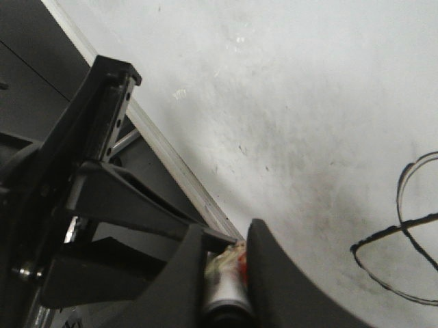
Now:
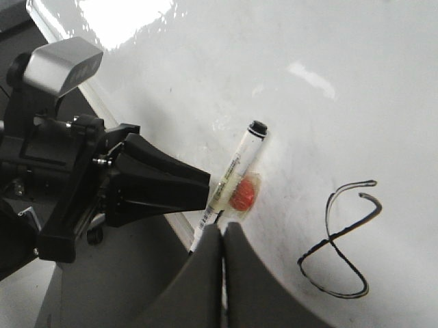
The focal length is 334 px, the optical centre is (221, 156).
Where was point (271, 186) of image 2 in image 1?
[310, 147]
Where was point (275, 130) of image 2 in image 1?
[316, 65]
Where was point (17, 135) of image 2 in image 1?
moved
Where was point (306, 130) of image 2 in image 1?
[368, 64]
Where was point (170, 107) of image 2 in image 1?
[162, 34]
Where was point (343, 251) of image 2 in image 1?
[422, 244]
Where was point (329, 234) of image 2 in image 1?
[402, 220]
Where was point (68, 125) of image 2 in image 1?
moved
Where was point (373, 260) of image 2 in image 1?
out of view
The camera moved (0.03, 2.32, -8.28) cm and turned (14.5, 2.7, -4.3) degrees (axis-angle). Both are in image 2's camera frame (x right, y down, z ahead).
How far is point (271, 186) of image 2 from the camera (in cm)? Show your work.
In image 1: (310, 147)
Lens distortion: small
Corrected for the turn = (310, 147) rotated by (-14.5, -2.7, 4.3) degrees = (293, 239)
Shift in y = 239 - 186 = 53 px
Pixels from centre = 239 - 156 = 83 px
Depth = (focal length × move down - pixels from centre × move ahead) / shift = (334 × 2.32 - 83 × (-8.28)) / 53 = (774.88 - (-687.24)) / 53 = 1462.12 / 53 = 27.6 cm
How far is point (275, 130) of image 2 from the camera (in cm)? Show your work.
In image 1: (316, 65)
Lens distortion: small
Corrected for the turn = (316, 65) rotated by (-14.5, -2.7, 4.3) degrees = (300, 159)
Shift in y = 159 - 130 = 29 px
Pixels from centre = 159 - 156 = 3 px
Depth = (focal length × move down - pixels from centre × move ahead) / shift = (334 × 2.32 - 3 × (-8.28)) / 29 = (774.88 - (-24.84)) / 29 = 799.72 / 29 = 27.6 cm
